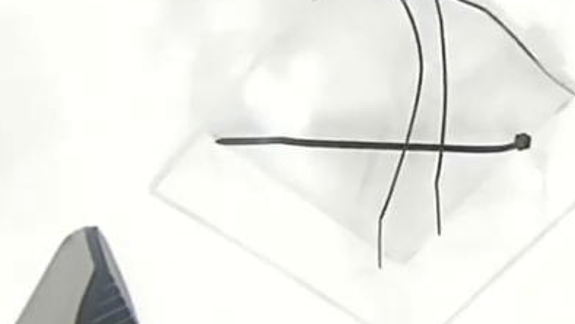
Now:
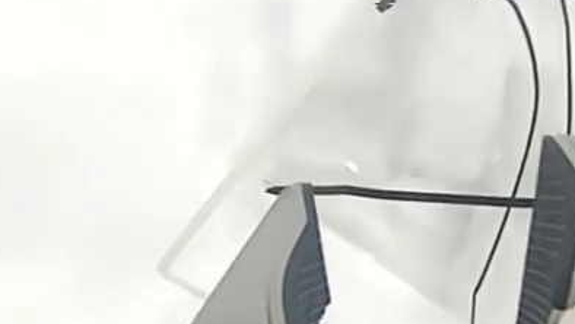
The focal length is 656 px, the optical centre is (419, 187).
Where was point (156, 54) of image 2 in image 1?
[129, 40]
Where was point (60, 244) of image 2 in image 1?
[41, 201]
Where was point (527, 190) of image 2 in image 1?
[418, 137]
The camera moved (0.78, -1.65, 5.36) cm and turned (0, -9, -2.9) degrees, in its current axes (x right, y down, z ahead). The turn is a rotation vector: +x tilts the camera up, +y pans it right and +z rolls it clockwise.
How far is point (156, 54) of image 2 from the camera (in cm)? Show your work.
In image 1: (129, 40)
Lens distortion: small
Corrected for the turn = (129, 40) rotated by (0, 9, 2.9) degrees = (252, 37)
Parallax in x = 252 - 156 = 96 px
Pixels from centre = 252 - 419 = -167 px
Depth = (focal length × move right - pixels from centre × move ahead) / parallax = (656 × 0.78 - (-167) × 5.36) / 96 = (511.68 - (-895.12)) / 96 = 1406.8 / 96 = 14.7 cm
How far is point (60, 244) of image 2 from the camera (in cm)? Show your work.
In image 1: (41, 201)
Lens distortion: too large to triangulate
Estimated depth ≈ 17.5 cm
